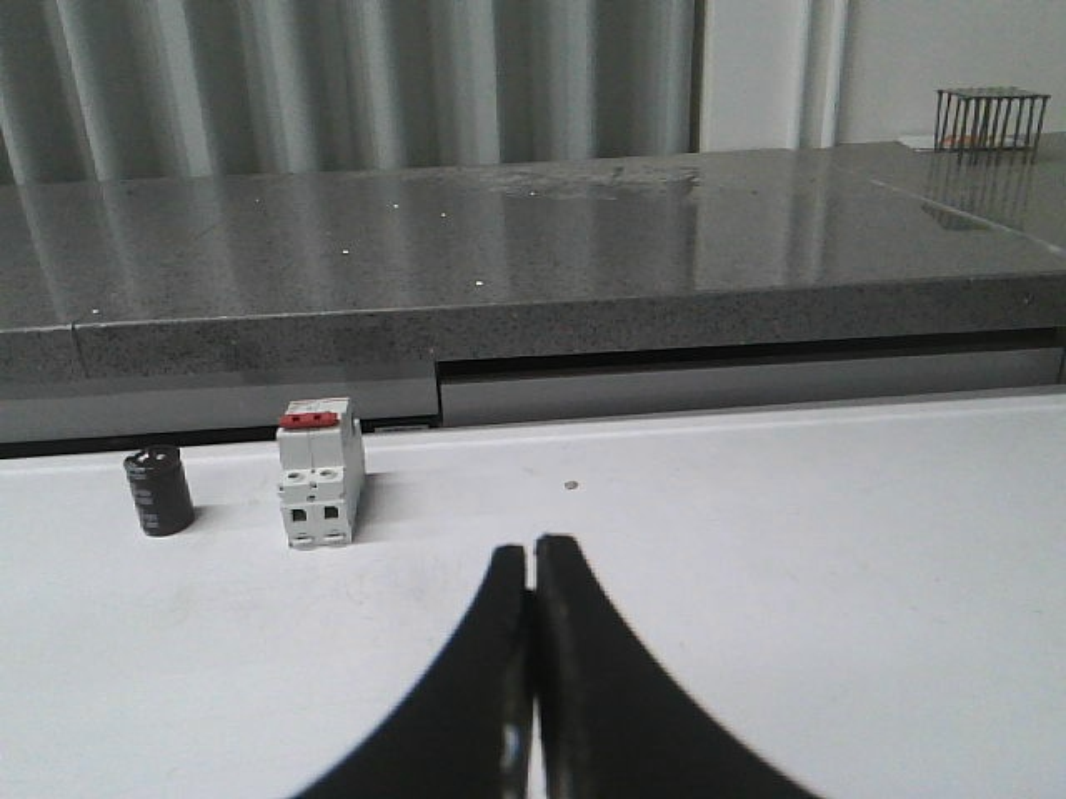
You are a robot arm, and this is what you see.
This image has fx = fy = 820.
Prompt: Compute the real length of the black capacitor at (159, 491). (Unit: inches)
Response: about 2.1 in

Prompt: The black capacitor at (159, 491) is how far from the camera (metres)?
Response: about 0.469 m

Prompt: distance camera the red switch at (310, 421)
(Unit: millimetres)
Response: about 452 mm

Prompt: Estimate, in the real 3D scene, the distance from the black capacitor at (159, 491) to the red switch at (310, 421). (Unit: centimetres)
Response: about 10.0 cm

